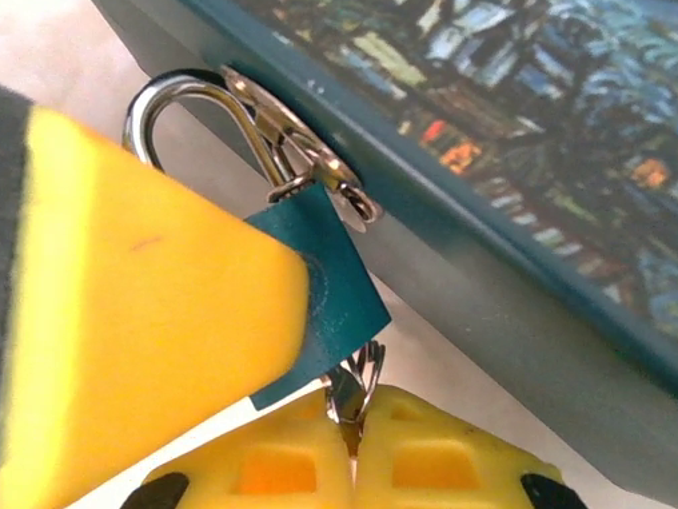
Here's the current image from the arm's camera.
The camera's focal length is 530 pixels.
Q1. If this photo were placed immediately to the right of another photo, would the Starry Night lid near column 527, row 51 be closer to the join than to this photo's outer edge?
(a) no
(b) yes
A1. (a) no

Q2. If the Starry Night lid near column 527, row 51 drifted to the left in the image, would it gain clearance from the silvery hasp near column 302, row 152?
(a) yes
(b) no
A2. (b) no

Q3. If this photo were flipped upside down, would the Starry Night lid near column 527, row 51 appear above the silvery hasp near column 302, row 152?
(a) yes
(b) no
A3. (b) no

